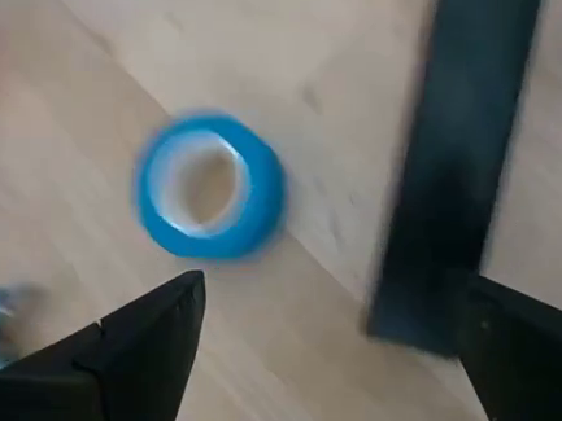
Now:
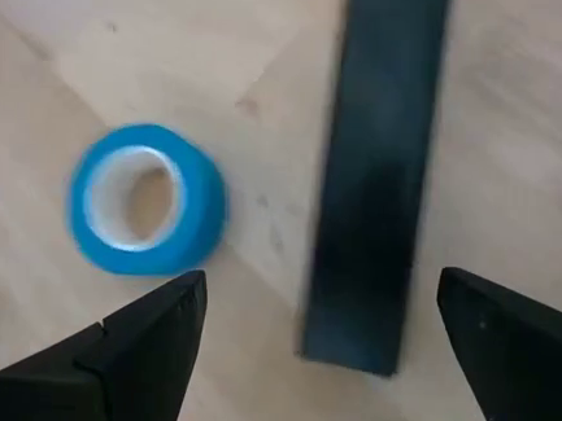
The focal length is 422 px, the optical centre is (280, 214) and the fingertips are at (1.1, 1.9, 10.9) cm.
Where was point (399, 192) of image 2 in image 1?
[471, 189]
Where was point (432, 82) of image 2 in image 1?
[519, 82]
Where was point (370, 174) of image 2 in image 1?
[441, 165]
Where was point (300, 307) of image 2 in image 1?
[366, 291]
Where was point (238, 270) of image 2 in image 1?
[297, 255]
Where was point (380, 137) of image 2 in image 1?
[458, 134]
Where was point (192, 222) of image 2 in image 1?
[253, 209]
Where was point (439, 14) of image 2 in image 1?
[532, 14]
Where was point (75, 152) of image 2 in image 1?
[139, 141]
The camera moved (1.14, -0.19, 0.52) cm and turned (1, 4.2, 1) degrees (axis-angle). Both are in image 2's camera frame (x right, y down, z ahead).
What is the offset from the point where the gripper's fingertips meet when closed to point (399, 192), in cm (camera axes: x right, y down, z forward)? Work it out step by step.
Match in image 1: (471, 189)
Lens distortion: small
With the camera's turn undone = (471, 189) rotated by (-1, -4.2, -1) degrees = (434, 194)
Parallax in x = 434 - 399 = 35 px
Pixels from centre = 434 - 280 = 154 px
Depth = (focal length × move right - pixels from centre × move ahead) / parallax = (422 × 1.14 - 154 × 0.52) / 35 = (481.08 - 80.08) / 35 = 401 / 35 = 11.5 cm
Right of the camera = (x - centre x) × depth / focal length = (399 - 280) × 11.5 / 422 = 3.2 cm
Down from the camera = (y - centre y) × depth / focal length = (192 - 214) × 11.5 / 422 = -0.6 cm
Offset = (right, down, depth) - fingertips = (3.2, -0.6, 11.5) - (1.1, 1.9, 10.9) = (2.1, -2.5, 0.6) cm
Between the fingers? no
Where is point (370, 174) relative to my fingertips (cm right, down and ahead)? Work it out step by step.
Match in image 1: (441, 165)
Lens distortion: small
With the camera's turn undone = (441, 165) rotated by (-1, -4.2, -1) degrees = (405, 171)
Parallax in x = 405 - 370 = 35 px
Pixels from centre = 405 - 280 = 125 px
Depth = (focal length × move right - pixels from centre × move ahead) / parallax = (422 × 1.14 - 125 × 0.52) / 35 = (481.08 - 65) / 35 = 416.08 / 35 = 11.9 cm
Right of the camera = (x - centre x) × depth / focal length = (370 - 280) × 11.9 / 422 = 2.5 cm
Down from the camera = (y - centre y) × depth / focal length = (174 - 214) × 11.9 / 422 = -1.1 cm
Offset = (right, down, depth) - fingertips = (2.5, -1.1, 11.9) - (1.1, 1.9, 10.9) = (1.4, -3.0, 1.0) cm
Between the fingers? no
